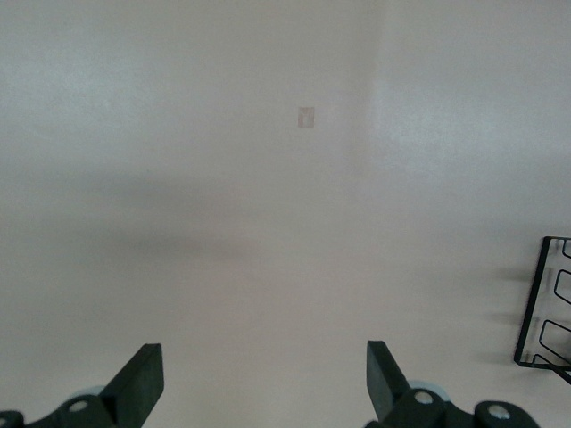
**From this vantage point, how far off is the spot at [193, 396], in metres?**
0.601

**Does the spot at [108, 344] lie beyond 1 meter of the camera?**
No

**camera to the spot at [212, 182] distance pls
Use metres.**
0.527

**At what distance from the camera does the spot at [405, 209] appear, in metres?**
0.537

**Can you estimate how far the spot at [108, 344] is from the spot at [83, 156], in metres?**
0.314

**How far apart are the spot at [212, 182] and the spot at [310, 296] in real space, point to point, in metres?**
0.240

**Estimate depth: the spot at [310, 296]. Use metres.**
0.565

